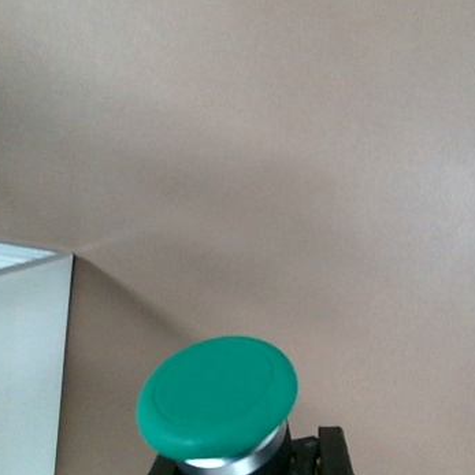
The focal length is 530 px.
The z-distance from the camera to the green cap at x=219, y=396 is 124 millimetres.
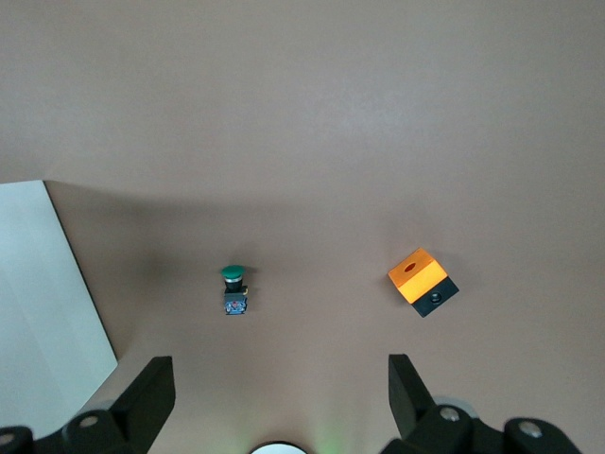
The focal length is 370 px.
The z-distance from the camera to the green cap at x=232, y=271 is 608 millimetres.
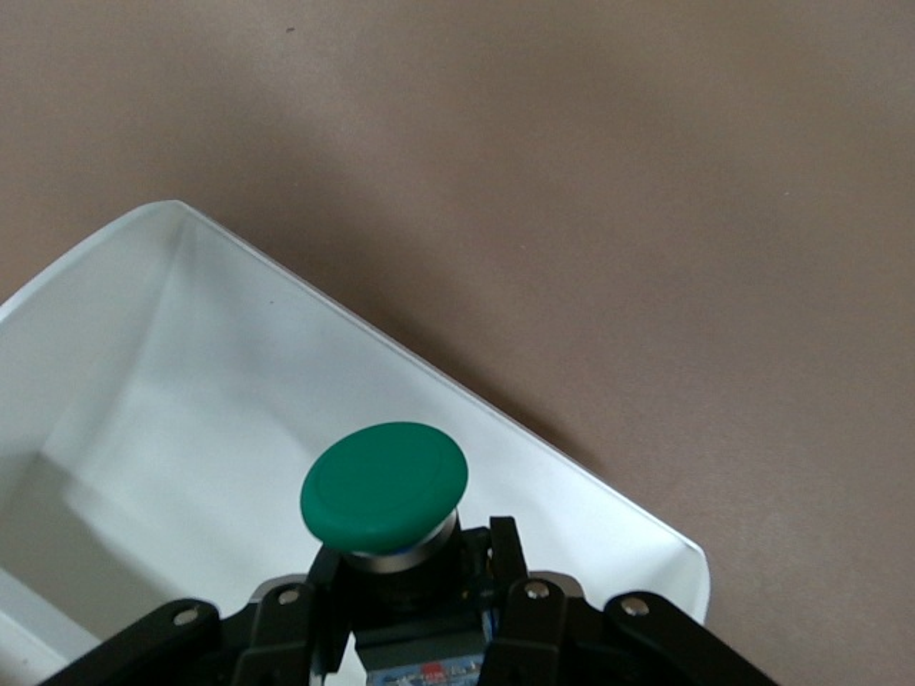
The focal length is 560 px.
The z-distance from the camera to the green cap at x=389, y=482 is 125 millimetres.
